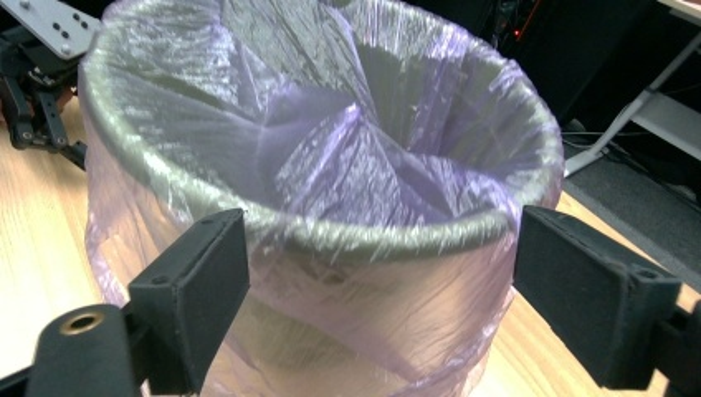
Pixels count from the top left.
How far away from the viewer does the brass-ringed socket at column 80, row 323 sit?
The camera is 60 mm from the brass-ringed socket at column 80, row 323.
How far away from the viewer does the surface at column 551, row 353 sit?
The camera is 316 mm from the surface at column 551, row 353.
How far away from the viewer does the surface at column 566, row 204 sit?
The camera is 462 mm from the surface at column 566, row 204.
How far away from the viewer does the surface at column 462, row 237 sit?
The camera is 122 mm from the surface at column 462, row 237.
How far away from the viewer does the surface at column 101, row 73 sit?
The camera is 126 mm from the surface at column 101, row 73.
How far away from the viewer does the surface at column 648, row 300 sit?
The camera is 61 mm from the surface at column 648, row 300.
